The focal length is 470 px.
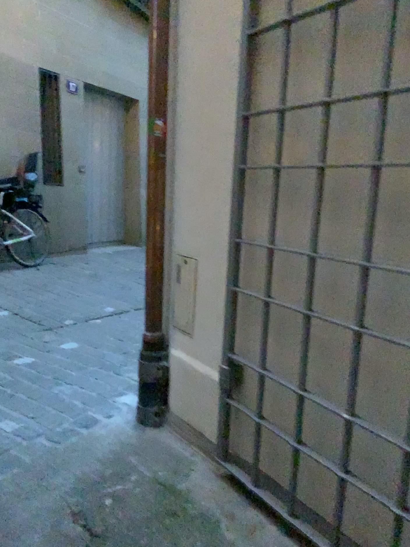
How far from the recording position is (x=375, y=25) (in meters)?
1.04

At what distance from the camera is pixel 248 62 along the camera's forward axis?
134cm

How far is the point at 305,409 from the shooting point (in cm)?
132

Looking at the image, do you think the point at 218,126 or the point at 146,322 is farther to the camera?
the point at 146,322

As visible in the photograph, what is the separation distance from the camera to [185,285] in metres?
1.79

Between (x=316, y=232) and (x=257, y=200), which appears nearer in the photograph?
(x=316, y=232)

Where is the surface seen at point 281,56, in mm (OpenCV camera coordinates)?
(209, -594, 1262)

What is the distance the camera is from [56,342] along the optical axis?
116 inches

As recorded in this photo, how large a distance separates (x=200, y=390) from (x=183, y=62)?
1.20 metres

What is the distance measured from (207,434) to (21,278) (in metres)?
3.63

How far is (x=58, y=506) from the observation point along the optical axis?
1.40 meters

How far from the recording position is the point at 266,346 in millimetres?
1427

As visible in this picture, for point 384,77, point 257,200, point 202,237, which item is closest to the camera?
point 384,77

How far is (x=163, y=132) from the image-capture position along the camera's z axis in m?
1.71

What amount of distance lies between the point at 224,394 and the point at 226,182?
2.38 ft

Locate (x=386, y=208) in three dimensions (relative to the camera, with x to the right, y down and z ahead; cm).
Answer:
(41, -15, 106)

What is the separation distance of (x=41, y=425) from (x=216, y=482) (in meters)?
0.75

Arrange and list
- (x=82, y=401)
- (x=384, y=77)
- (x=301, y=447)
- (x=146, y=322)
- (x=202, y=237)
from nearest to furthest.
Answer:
1. (x=384, y=77)
2. (x=301, y=447)
3. (x=202, y=237)
4. (x=146, y=322)
5. (x=82, y=401)

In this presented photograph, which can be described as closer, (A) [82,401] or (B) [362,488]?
(B) [362,488]

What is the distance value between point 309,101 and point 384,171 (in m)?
0.30

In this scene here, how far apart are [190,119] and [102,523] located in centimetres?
135

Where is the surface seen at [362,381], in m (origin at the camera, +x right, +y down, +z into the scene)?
(0.39, 0.27, 1.15)

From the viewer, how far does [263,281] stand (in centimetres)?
138
